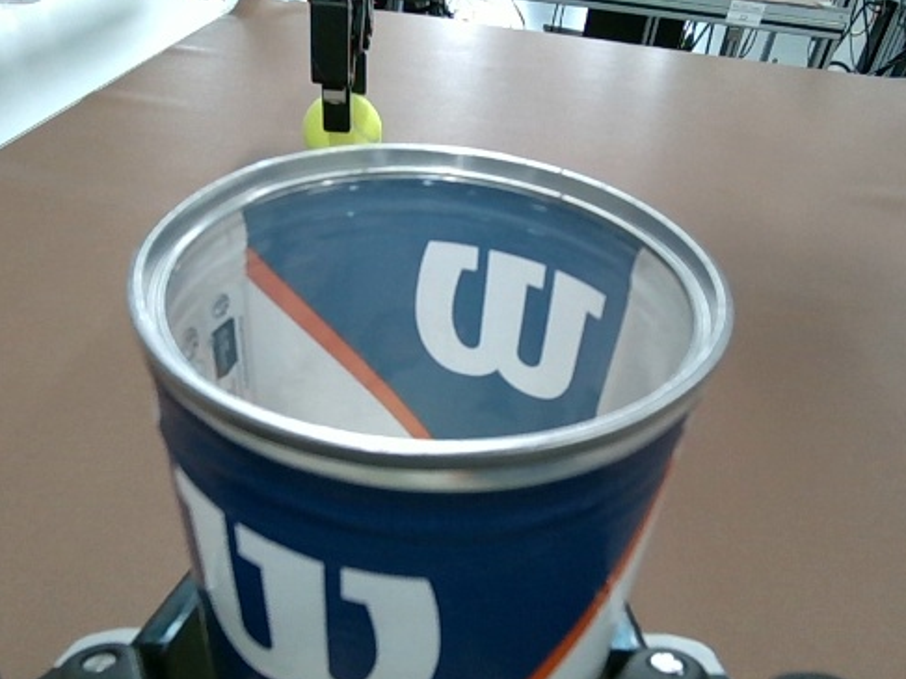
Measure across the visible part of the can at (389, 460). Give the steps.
Real span ≈ 6.6 cm
Opposite edges: (172, 460), (670, 460)
Span in the image = 670 − 172 = 498 px
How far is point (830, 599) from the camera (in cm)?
30.1
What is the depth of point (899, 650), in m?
0.284
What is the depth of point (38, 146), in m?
0.613
